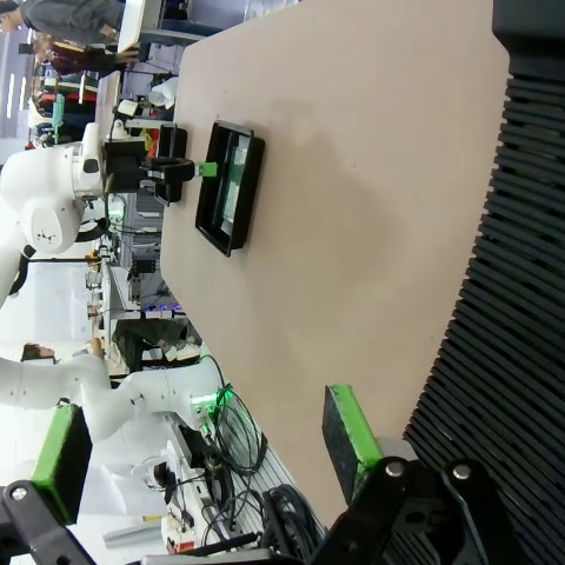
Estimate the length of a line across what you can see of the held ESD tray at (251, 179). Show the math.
True size ≈ 20.0 cm
Opposite edges: (217, 249), (240, 126)
Size in the image = √((240 − 217)² + (249 − 126)²) = 125 px
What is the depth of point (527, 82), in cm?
19.5
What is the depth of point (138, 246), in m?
2.76
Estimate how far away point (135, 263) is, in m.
2.78
